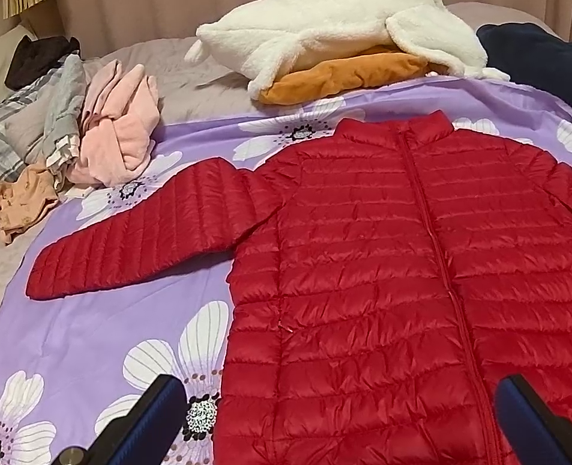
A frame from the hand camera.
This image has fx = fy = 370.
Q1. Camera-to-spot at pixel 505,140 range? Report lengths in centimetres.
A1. The spot at pixel 505,140 sits 45.9 cm from the camera.

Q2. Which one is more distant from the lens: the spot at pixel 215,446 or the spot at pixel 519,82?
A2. Checking the spot at pixel 215,446 against the spot at pixel 519,82, the farther from the camera turns out to be the spot at pixel 519,82.

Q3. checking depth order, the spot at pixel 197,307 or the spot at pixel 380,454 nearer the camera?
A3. Out of the spot at pixel 197,307 and the spot at pixel 380,454, closest to the camera is the spot at pixel 380,454.

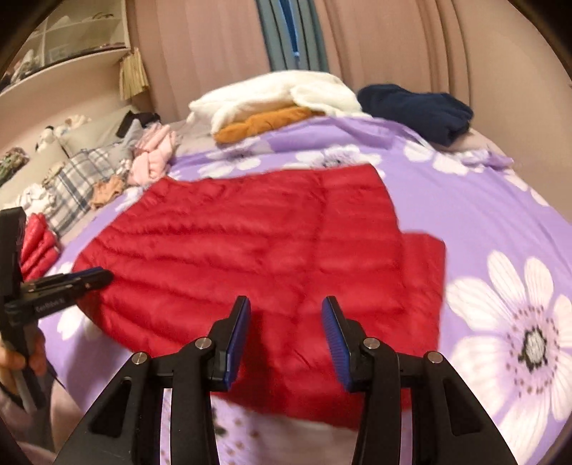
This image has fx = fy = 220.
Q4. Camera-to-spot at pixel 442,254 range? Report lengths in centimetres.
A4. The spot at pixel 442,254 sits 15.5 cm from the camera.

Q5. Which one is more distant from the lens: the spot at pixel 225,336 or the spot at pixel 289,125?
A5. Checking the spot at pixel 225,336 against the spot at pixel 289,125, the farther from the camera turns out to be the spot at pixel 289,125.

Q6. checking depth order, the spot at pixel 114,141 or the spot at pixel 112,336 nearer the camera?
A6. Out of the spot at pixel 114,141 and the spot at pixel 112,336, closest to the camera is the spot at pixel 112,336.

